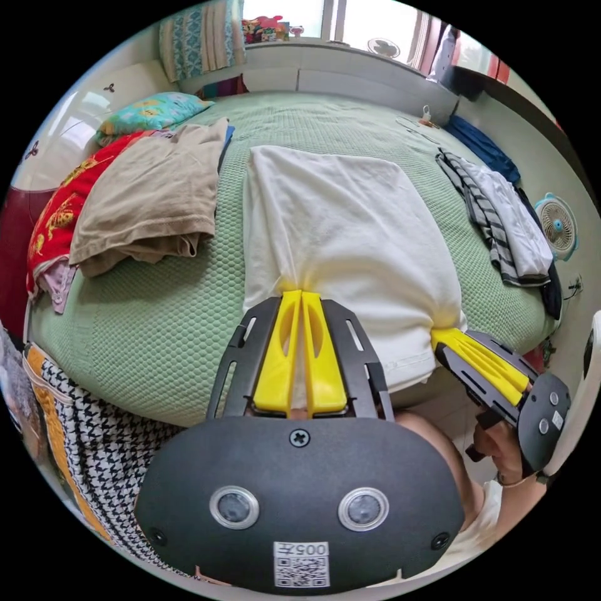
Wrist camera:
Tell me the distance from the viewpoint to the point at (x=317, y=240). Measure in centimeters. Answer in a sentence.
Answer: The point at (x=317, y=240) sits about 18.7 cm away.
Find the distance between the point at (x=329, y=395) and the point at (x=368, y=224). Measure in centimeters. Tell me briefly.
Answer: Just about 20.4 cm.
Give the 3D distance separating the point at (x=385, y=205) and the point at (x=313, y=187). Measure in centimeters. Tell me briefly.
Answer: Roughly 10.7 cm in a straight line.
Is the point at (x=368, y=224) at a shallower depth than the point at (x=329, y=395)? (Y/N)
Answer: N.
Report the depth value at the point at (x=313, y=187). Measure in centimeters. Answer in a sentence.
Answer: The point at (x=313, y=187) sits about 20.6 cm away.
